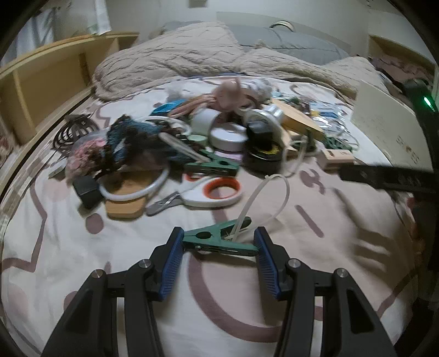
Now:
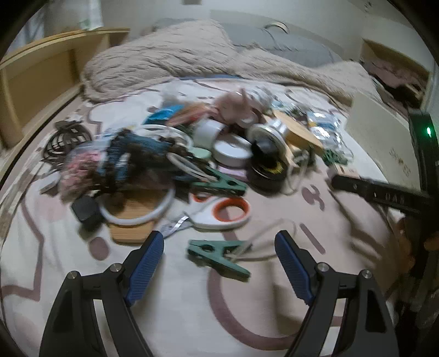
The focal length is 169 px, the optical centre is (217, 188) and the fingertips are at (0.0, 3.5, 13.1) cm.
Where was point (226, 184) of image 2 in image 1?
[218, 164]
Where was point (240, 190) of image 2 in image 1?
[231, 170]
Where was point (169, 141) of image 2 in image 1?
[164, 124]
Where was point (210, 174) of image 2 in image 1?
[204, 155]
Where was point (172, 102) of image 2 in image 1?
[177, 97]
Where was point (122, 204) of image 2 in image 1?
[119, 183]
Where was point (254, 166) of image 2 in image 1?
[249, 148]
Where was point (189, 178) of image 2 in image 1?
[181, 158]
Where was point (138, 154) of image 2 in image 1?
[134, 135]
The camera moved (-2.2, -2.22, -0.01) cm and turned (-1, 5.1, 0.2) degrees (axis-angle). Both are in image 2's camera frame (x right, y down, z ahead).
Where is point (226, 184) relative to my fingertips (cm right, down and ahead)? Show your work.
In image 1: (218, 164)
Lens distortion: small
Corrected for the turn = (218, 164) rotated by (1, -5.1, -0.2) degrees = (203, 161)
Parallax in x = 203 - 226 = -23 px
Pixels from centre = 203 - 217 = -14 px
Depth = (focal length · move right - pixels from centre · move ahead) / parallax = (169 · (-2.2) - (-14) · (-0.01)) / (-23) = (-371.8 - 0.14) / (-23) = -371.94 / (-23) = 16.2 cm
Right of the camera = (x - centre x) · depth / focal length = (226 - 217) · 16.2 / 169 = 0.9 cm
Down from the camera = (y - centre y) · depth / focal length = (184 - 188) · 16.2 / 169 = -0.4 cm
From the fingertips = (right, down, depth) - fingertips = (0.9, -0.4, 16.2) - (0.0, 3.5, 13.1) = (0.9, -3.9, 3.1) cm
Would closing now pinch that exact spot? no
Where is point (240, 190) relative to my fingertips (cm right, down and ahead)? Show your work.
In image 1: (231, 170)
Lens distortion: small
Corrected for the turn = (231, 170) rotated by (1, -5.1, -0.2) degrees = (216, 167)
Parallax in x = 216 - 240 = -24 px
Pixels from centre = 216 - 217 = -1 px
Depth = (focal length · move right - pixels from centre · move ahead) / parallax = (169 · (-2.2) - (-1) · (-0.01)) / (-24) = (-371.8 - 0.01) / (-24) = -371.81 / (-24) = 15.5 cm
Right of the camera = (x - centre x) · depth / focal length = (240 - 217) · 15.5 / 169 = 2.1 cm
Down from the camera = (y - centre y) · depth / focal length = (190 - 188) · 15.5 / 169 = 0.2 cm
From the fingertips = (right, down, depth) - fingertips = (2.1, 0.2, 15.5) - (0.0, 3.5, 13.1) = (2.1, -3.3, 2.4) cm
Would closing now pinch that exact spot? no
